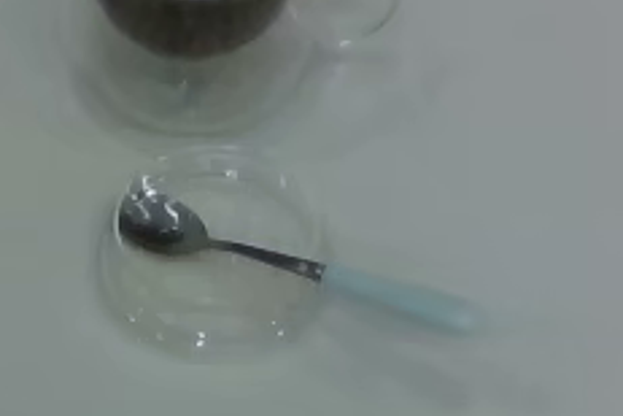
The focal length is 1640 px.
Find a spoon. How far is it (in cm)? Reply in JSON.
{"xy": [157, 225], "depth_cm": 60.0}
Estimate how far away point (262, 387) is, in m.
0.563
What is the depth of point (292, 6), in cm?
66.1
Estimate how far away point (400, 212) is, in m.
0.604
